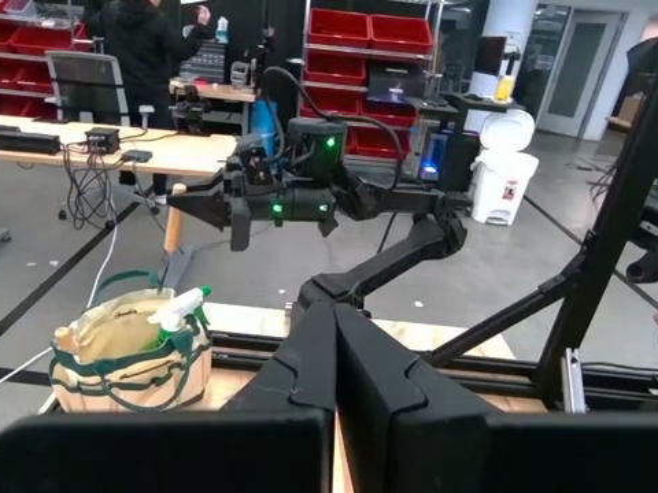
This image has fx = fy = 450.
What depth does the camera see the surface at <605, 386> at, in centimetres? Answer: Its depth is about 78.7 cm.
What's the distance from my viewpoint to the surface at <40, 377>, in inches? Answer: 67.5 in or so.
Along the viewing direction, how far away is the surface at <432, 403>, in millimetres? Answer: Approximately 61 mm.
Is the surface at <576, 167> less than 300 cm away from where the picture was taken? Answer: no
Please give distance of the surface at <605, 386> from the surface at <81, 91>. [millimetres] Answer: The distance is about 3230 mm.
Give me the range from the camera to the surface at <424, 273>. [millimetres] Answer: Depth: 2960 mm.
